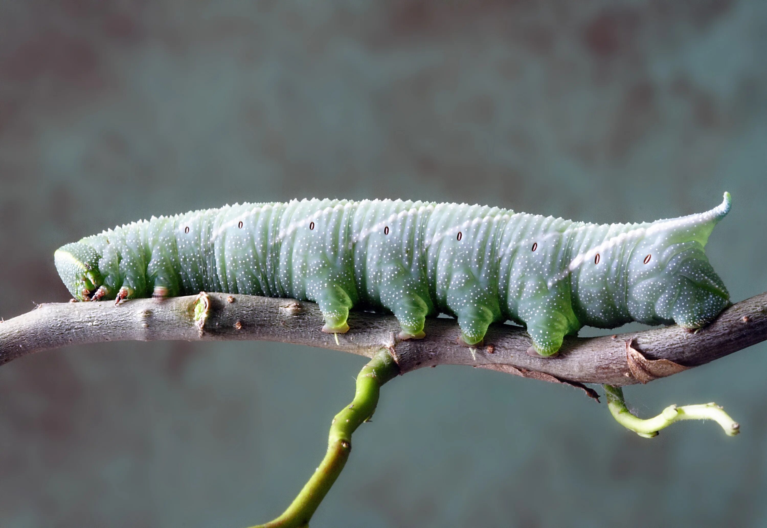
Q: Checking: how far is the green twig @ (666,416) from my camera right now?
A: 10.0 cm.
